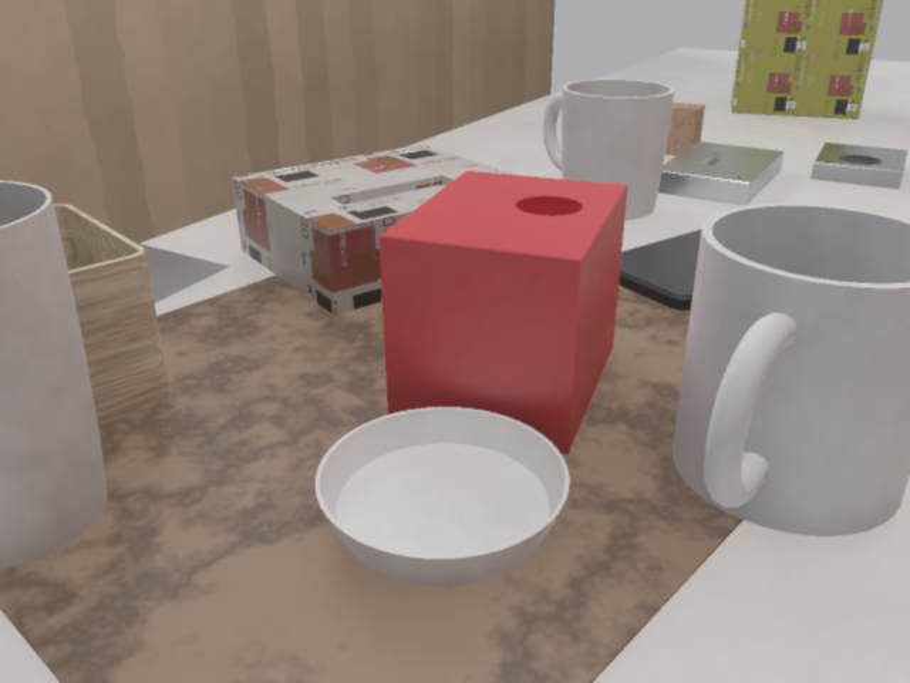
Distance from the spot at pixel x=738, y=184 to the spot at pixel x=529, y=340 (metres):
0.347 m
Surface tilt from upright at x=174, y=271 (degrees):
0 degrees
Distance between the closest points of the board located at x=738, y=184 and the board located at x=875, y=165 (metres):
0.023 m
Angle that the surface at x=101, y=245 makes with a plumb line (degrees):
0 degrees
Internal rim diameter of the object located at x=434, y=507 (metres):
0.078 m
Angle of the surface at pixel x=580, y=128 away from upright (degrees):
2 degrees
